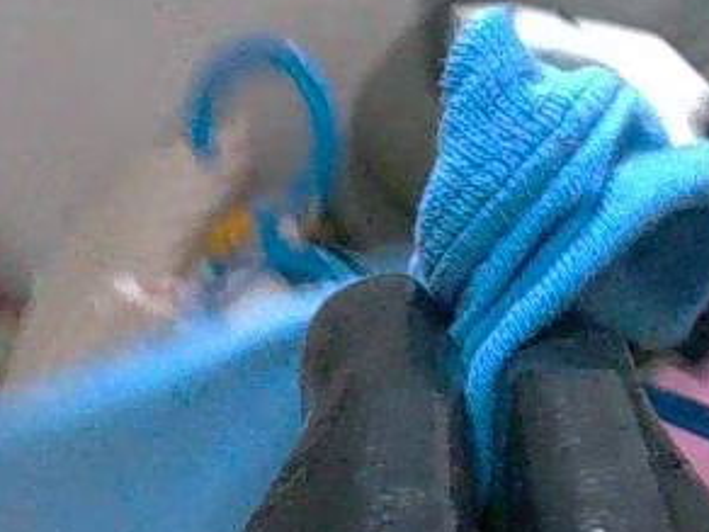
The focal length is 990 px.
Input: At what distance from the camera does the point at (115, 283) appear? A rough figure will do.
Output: 115 cm
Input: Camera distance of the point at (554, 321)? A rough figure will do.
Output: 8 cm
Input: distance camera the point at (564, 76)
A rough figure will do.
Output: 9 cm
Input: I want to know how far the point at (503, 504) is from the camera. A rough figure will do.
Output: 7 cm
